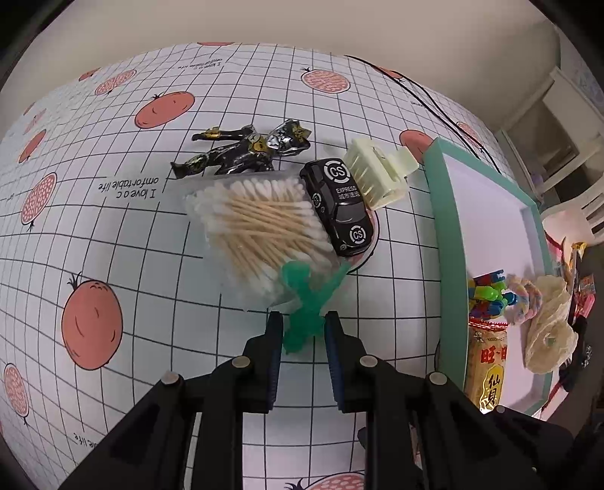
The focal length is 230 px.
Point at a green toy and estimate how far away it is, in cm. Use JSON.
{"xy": [307, 322], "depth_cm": 11.5}
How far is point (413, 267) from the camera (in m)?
0.163
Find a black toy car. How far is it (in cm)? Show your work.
Position in the image: (332, 187)
Endpoints: (319, 159), (362, 252)
Apparent span = √((362 - 319)² + (252 - 159)²) = 102 px
True span ≈ 6.6 cm
Distance from the camera = focal length × true span / apparent span = 230 × 6.6 / 102 = 14.9 cm
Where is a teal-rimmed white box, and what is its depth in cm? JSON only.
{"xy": [487, 223], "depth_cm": 19.6}
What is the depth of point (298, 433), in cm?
11.3
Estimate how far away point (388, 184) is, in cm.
14.4
